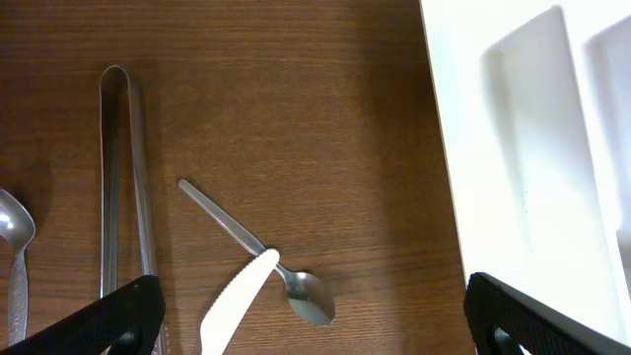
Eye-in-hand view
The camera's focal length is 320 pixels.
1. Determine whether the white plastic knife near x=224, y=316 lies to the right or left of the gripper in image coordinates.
Left.
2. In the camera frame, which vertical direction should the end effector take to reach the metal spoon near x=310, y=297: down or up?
Down.
